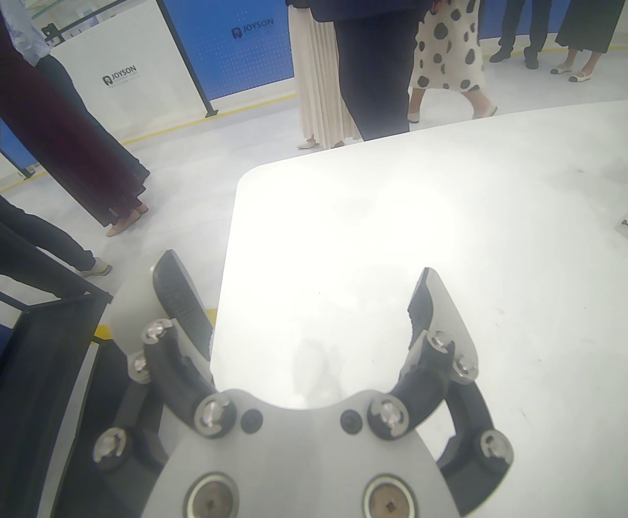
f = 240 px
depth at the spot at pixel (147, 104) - 249 cm
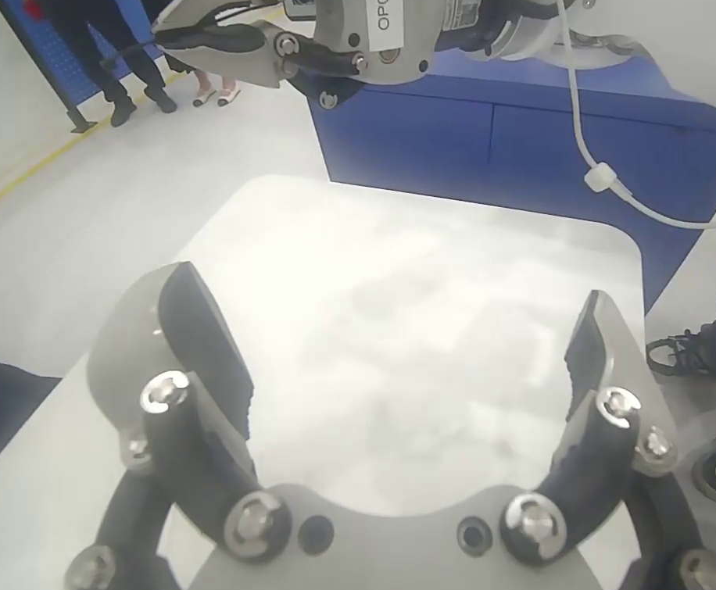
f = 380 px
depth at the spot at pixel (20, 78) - 232 cm
